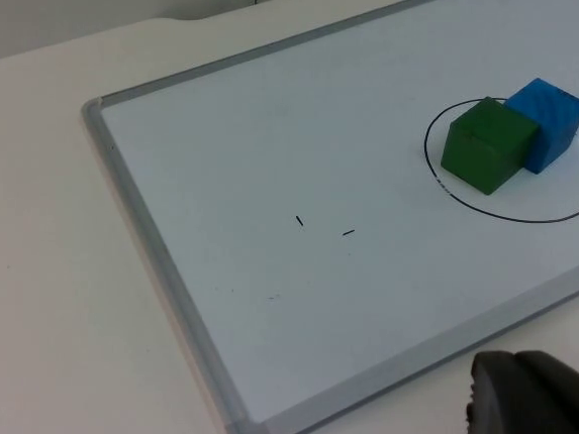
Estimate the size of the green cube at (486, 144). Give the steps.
Actual size ≈ 6.6 cm
Edges: (466, 180), (508, 108)
Apparent size = √((508 − 466)² + (180 − 108)²) = 83 px
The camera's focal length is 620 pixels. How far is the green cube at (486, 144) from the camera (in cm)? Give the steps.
Distance from the camera = focal length × actual size / apparent size = 620 × 6.6 / 83 = 49.3 cm
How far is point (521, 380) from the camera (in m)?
0.10
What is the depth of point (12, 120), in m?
0.61
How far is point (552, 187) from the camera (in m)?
0.52
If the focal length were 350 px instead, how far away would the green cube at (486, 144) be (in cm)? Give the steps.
Distance from the camera = focal length × actual size / apparent size = 350 × 6.6 / 83 = 27.8 cm
